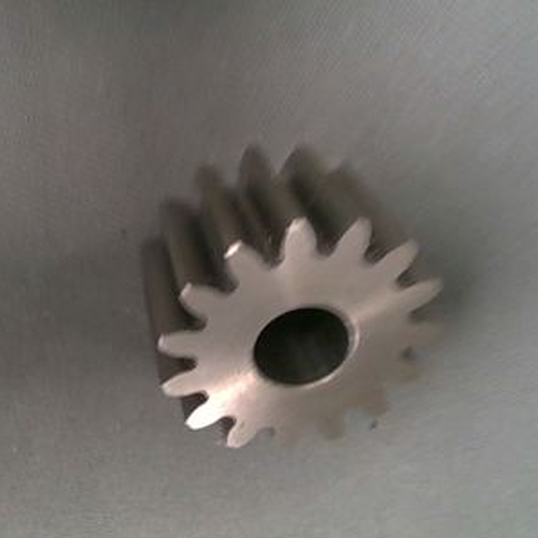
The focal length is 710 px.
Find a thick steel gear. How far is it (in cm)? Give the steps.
Position in the image: (284, 293)
Opposite edges: (148, 309), (421, 279)
Apparent size = sqrt((421 - 148)^2 + (309 - 279)^2) = 275 px
Actual size: about 4.1 cm
Distance from the camera = focal length * actual size / apparent size = 710 * 4.1 / 275 = 10.6 cm
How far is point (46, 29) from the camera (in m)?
0.101
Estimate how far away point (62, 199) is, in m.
0.115
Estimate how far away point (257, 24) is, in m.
0.105
